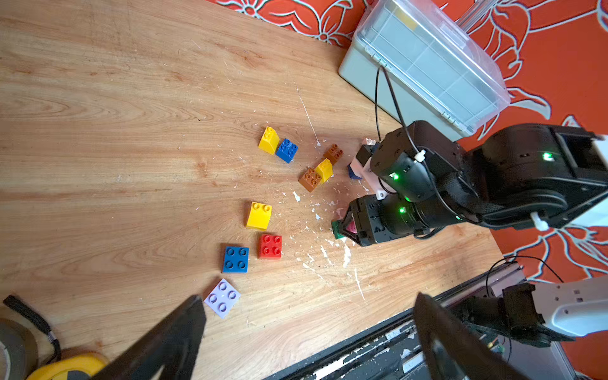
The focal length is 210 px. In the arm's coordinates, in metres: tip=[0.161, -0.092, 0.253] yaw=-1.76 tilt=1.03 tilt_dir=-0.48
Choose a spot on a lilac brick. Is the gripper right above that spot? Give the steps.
Lilac brick: at (222, 297)
Where the gripper would land: (232, 305)
Offset right in the picture: about -0.013 m
Offset up in the picture: about 0.008 m
Picture right, in the arm's axes = (cos(yaw), sin(yaw)) = (cos(-1.76), sin(-1.76)) = (-0.188, -0.982)
Picture up, in the arm's axes = (-sin(yaw), cos(yaw)) = (0.982, -0.188)
Move = offset right * picture right + offset up * picture up = -0.013 * (-0.188, -0.982) + 0.008 * (0.982, -0.188) = (0.010, 0.011) m
Target = tip + move = (0.161, -0.092) + (0.010, 0.011) = (0.171, -0.081) m
Length of the move = sqrt(0.010^2 + 0.011^2) = 0.015 m
Lined up (within 0.02 m)? 0.015 < 0.02, so yes
